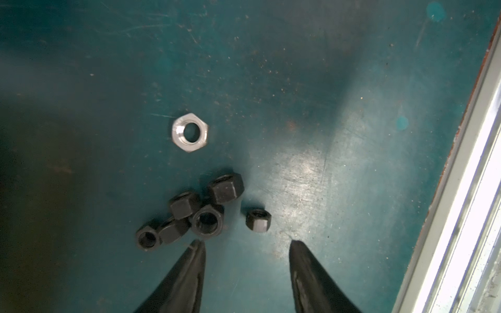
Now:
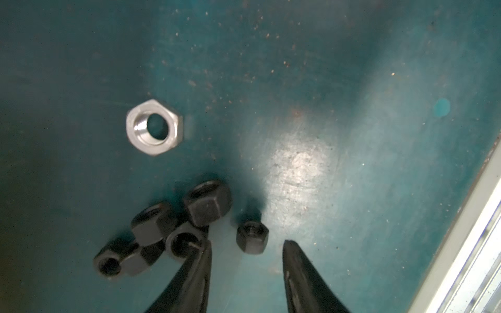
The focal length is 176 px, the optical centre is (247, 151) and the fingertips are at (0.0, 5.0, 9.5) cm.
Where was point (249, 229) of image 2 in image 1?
[256, 214]
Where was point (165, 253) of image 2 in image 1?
[191, 229]
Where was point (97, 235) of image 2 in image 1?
[139, 215]
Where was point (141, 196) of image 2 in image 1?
[174, 185]
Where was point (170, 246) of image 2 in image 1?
[195, 223]
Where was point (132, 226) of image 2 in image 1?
[170, 203]
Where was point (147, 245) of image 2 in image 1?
[180, 219]
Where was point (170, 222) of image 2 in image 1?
[197, 204]
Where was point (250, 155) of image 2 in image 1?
[257, 156]
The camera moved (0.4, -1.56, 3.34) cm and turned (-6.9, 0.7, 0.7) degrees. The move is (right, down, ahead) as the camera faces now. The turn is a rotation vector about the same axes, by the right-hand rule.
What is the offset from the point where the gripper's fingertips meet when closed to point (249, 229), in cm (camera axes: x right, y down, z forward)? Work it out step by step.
In image 1: (256, 214)
Lens distortion: small
With the camera's turn undone = (256, 214) rotated by (6.9, -0.7, -0.7) degrees = (254, 191)
Disparity in y = 191 - 229 = -38 px
Pixels from centre = 191 - 151 = 40 px
Depth = (focal length * move down - pixels from centre * move ahead) / disparity = (176 * (-1.56) - 40 * 3.34) / (-38) = (-274.56 - 133.6) / (-38) = -408.16 / (-38) = 10.7 cm
Right of the camera ~ 0.1 cm
Down from the camera ~ 4.5 cm
Offset = (right, down, depth) - fingertips = (0.1, 4.5, 10.7) - (0.0, 5.0, 9.5) = (0.1, -0.5, 1.2) cm
Would the fingertips close on that exact spot? maybe
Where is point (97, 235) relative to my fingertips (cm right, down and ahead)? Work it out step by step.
In image 1: (139, 215)
Lens distortion: small
With the camera's turn undone = (139, 215) rotated by (6.9, -0.7, -0.7) degrees = (141, 194)
Disparity in x = 141 - 97 = 44 px
Pixels from centre = 141 - 247 = -106 px
Depth = (focal length * move right - pixels from centre * move ahead) / disparity = (176 * 0.4 - (-106) * 3.34) / 44 = (70.4 - (-354.04)) / 44 = 424.44 / 44 = 9.6 cm
Right of the camera ~ -8.3 cm
Down from the camera ~ 4.3 cm
Offset = (right, down, depth) - fingertips = (-8.3, 4.3, 9.6) - (0.0, 5.0, 9.5) = (-8.3, -0.7, 0.1) cm
Would the fingertips close on that exact spot? no
